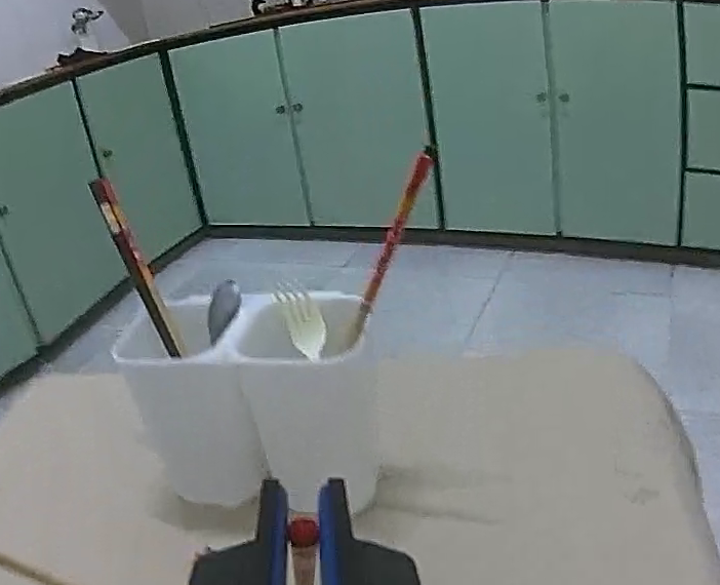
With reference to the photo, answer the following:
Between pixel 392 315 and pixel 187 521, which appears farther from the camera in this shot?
pixel 392 315

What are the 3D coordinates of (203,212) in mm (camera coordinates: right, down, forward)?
(-586, -306, 2324)

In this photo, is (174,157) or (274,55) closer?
(274,55)

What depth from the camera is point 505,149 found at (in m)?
1.742

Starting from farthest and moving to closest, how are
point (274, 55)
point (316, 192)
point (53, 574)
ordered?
point (316, 192) → point (274, 55) → point (53, 574)

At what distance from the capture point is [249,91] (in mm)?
1994

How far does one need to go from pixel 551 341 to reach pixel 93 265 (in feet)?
4.415

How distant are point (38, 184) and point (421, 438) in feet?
5.110

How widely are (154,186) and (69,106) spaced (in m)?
0.456

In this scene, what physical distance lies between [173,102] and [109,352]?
97.6cm

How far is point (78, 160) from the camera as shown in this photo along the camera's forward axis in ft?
5.735

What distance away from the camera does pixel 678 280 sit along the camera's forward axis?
5.204 ft

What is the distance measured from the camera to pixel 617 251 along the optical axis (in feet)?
5.696

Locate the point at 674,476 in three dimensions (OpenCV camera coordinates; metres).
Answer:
(0.208, 0.114, 0.362)

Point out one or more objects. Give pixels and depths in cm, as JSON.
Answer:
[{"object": "white two-compartment utensil holder", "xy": [256, 415], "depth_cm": 35.2}, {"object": "metal spoon", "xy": [224, 307], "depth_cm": 39.4}, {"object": "pale plastic fork", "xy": [304, 322], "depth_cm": 38.9}]

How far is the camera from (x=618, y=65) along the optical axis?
4.870 feet

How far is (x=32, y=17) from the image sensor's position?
2.053 meters

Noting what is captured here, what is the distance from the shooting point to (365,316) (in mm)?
352
